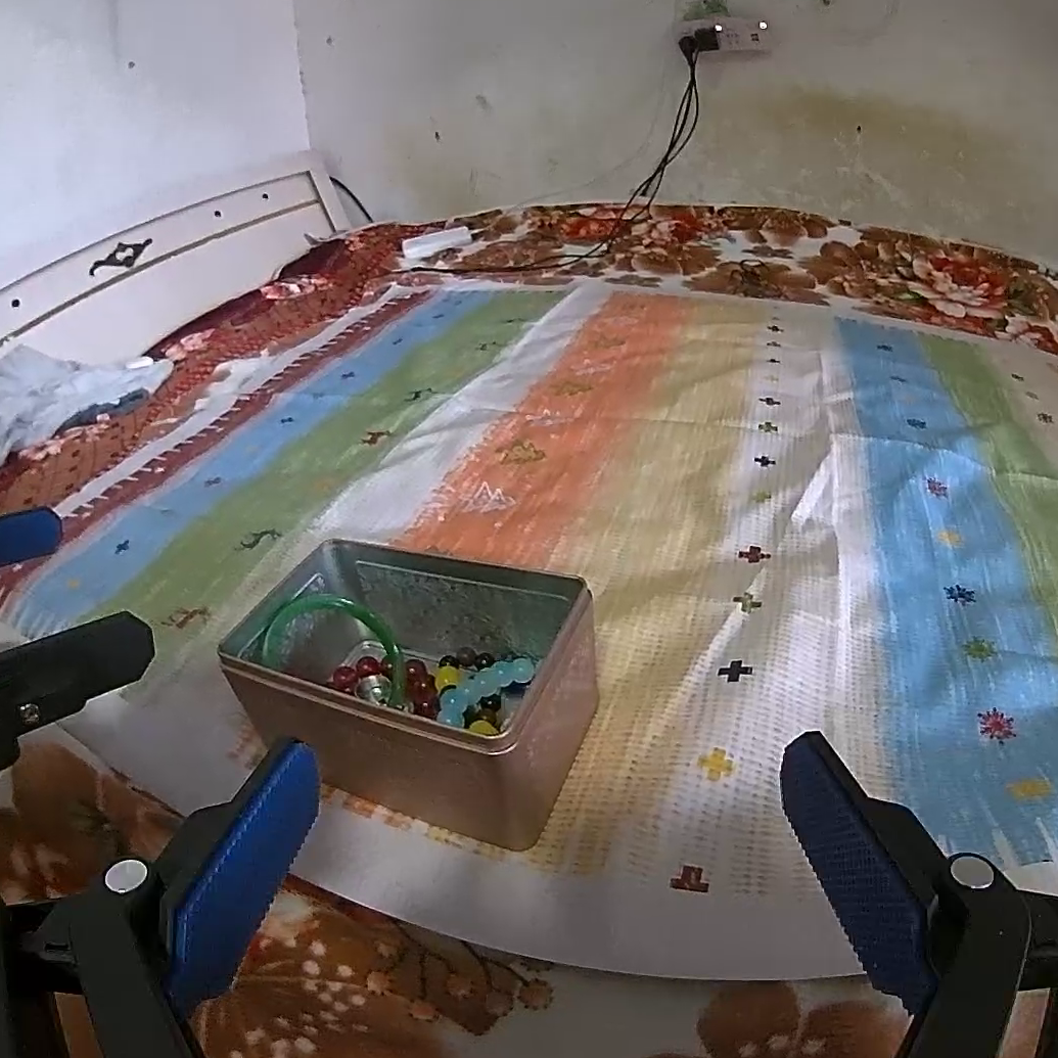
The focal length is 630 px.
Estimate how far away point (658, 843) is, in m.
0.223
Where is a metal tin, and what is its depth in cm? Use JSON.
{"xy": [491, 789], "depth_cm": 20.9}
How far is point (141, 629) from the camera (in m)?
0.128
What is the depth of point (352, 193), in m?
1.264
